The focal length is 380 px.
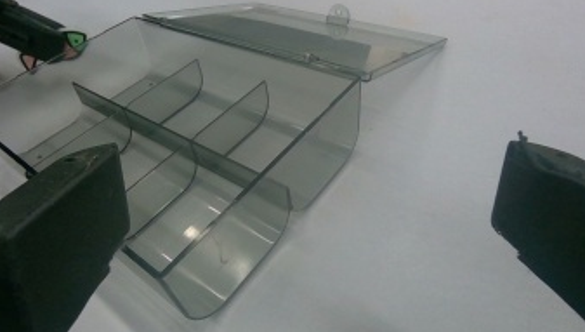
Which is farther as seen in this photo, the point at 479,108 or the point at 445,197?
the point at 479,108

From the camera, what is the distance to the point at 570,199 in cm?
6.7

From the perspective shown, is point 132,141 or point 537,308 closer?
point 537,308

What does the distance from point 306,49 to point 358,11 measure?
3.13 inches

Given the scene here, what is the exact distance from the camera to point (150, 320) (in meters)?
0.149

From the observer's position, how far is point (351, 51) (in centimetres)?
27.7

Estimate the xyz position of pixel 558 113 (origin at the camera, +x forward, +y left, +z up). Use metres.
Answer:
(0.209, -0.145, 0.029)

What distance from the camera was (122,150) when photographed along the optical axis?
22.1 cm

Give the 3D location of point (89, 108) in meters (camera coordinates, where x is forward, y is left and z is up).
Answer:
(0.247, 0.136, 0.038)

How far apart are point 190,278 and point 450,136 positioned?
0.504ft

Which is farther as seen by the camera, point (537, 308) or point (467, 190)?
point (467, 190)

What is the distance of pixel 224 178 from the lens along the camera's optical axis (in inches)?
7.57

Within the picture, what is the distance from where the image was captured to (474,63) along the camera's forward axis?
25.1cm

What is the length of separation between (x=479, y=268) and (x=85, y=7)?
45.4 cm

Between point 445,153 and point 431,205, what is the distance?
0.037m

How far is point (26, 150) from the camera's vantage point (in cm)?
23.3

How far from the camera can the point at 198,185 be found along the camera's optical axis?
19.5cm

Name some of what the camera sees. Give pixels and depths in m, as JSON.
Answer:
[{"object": "box", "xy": [202, 159], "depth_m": 0.191}]
